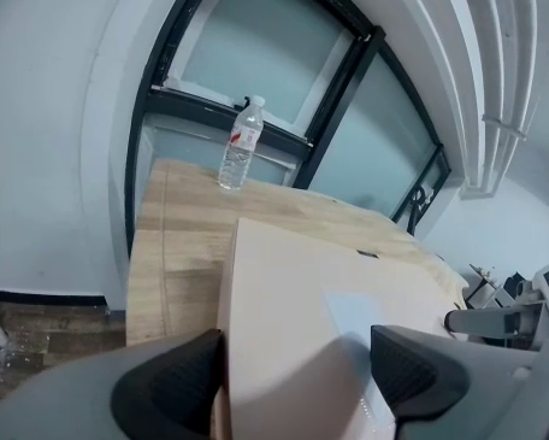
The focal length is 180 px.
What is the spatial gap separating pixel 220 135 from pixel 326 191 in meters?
0.860

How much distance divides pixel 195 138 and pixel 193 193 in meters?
0.615

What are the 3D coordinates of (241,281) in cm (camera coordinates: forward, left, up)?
(9.4, 1.8, -3.3)

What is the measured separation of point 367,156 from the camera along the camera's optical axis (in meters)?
1.356

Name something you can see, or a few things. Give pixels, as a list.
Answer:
- folder (313, 333)

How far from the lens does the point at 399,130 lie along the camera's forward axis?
1341mm

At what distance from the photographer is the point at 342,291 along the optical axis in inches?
4.12

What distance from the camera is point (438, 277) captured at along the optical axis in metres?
0.521

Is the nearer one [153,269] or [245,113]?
[153,269]

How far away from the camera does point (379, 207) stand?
1.875m

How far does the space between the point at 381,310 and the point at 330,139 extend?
3.641 feet

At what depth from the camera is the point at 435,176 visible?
209.9cm

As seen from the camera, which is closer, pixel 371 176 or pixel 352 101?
pixel 352 101

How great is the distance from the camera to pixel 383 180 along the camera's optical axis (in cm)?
162.3

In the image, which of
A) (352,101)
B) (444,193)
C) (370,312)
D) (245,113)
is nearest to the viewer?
(370,312)

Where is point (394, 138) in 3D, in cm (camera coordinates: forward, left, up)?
(137.1, -104.4, 77.1)

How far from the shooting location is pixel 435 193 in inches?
90.18

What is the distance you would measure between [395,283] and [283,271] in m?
0.105
